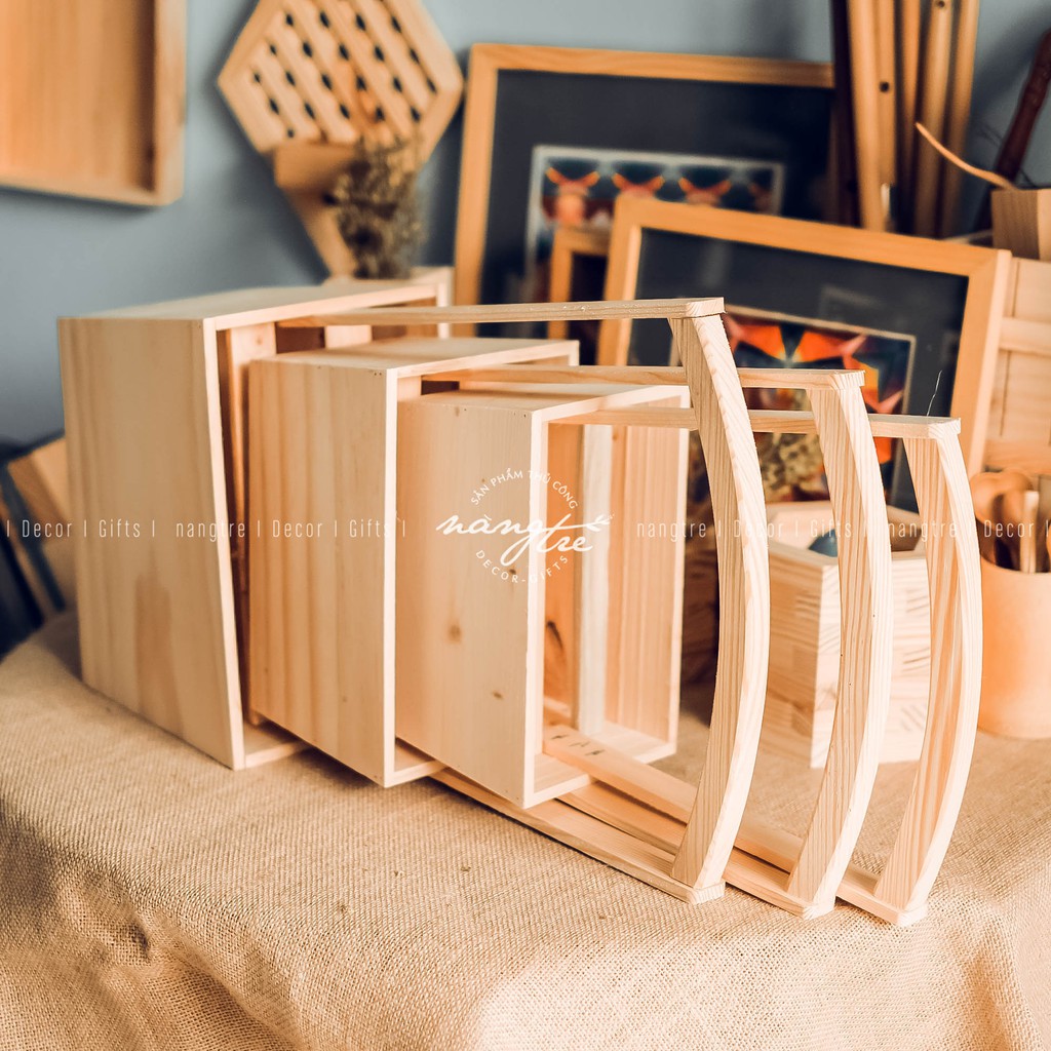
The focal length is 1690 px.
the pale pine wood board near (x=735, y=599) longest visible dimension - 10.3 inches
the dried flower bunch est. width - 2.5 inches
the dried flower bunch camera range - 49.8 inches
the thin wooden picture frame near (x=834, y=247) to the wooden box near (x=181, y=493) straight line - 17.2 inches
